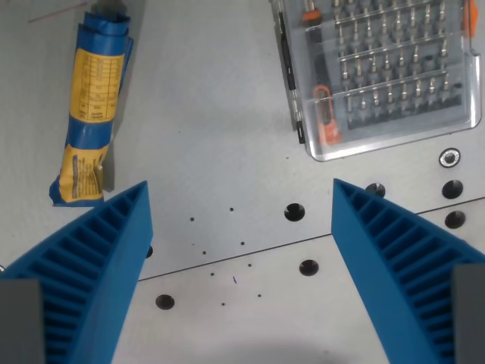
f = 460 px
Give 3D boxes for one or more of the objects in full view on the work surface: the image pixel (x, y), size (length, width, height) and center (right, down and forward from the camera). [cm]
1. blue yellow rolled packet: [104, 45], [14.8, 3.8, 3.6], [-11.2, -5.1, 34.6] cm

